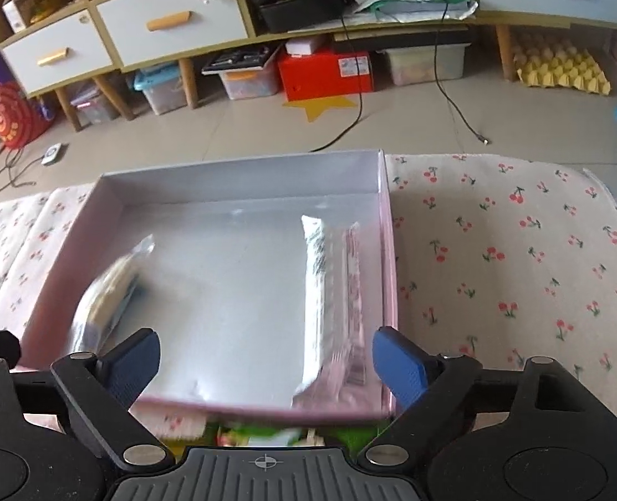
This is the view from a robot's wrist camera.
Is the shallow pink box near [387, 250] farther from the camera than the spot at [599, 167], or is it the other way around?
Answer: spot at [599, 167]
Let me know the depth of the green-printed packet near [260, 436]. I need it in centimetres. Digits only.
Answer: 19
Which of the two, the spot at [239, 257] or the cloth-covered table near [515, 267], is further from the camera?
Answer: spot at [239, 257]
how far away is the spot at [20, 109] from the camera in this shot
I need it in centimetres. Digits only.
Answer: 115
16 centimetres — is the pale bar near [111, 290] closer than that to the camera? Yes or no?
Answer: no
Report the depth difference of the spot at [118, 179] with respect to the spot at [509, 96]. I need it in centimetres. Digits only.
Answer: -56
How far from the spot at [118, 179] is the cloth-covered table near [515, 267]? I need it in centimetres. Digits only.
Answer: 34
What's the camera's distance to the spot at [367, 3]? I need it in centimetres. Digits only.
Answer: 81
